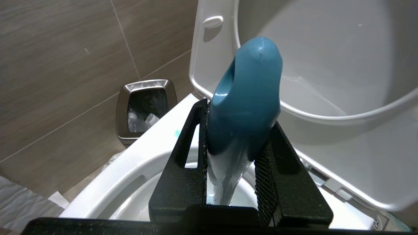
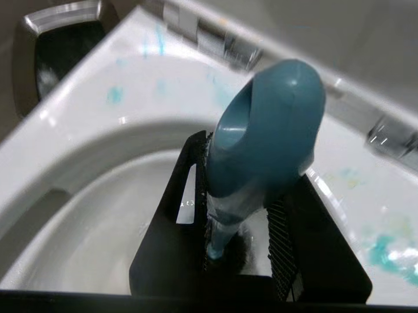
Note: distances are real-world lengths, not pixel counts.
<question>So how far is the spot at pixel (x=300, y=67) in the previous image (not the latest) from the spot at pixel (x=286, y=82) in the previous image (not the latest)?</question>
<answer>About 29 mm.</answer>
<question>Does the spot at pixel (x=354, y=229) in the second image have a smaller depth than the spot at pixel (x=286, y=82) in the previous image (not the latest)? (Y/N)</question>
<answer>Y.</answer>
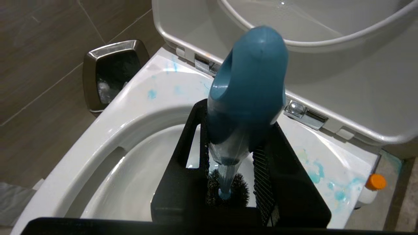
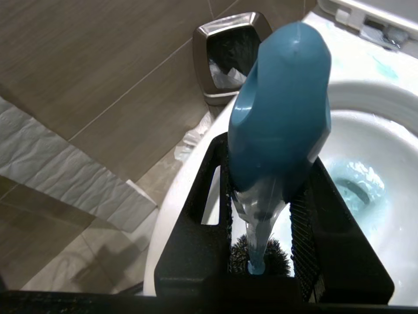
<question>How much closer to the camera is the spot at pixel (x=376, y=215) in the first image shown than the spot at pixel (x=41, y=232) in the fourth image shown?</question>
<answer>471 mm.</answer>
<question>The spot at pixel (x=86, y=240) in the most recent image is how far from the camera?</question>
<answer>About 895 mm.</answer>
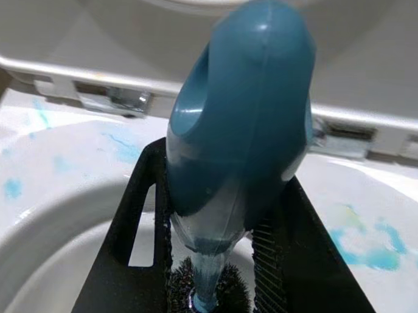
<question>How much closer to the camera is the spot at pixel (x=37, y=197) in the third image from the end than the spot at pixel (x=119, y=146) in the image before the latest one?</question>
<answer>466 mm.</answer>
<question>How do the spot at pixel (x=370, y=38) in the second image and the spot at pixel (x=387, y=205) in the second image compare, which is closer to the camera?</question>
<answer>The spot at pixel (x=370, y=38) in the second image.</answer>
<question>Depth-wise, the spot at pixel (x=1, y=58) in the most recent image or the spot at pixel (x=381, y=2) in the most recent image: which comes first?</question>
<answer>The spot at pixel (x=381, y=2) in the most recent image.</answer>
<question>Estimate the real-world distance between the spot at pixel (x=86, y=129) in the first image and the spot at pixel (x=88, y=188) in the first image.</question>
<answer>About 398 mm.</answer>
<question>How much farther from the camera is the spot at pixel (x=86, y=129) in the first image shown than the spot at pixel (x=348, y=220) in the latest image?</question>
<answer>409 mm.</answer>
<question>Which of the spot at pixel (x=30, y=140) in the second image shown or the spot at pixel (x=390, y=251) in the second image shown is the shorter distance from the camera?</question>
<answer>The spot at pixel (x=390, y=251) in the second image shown.</answer>
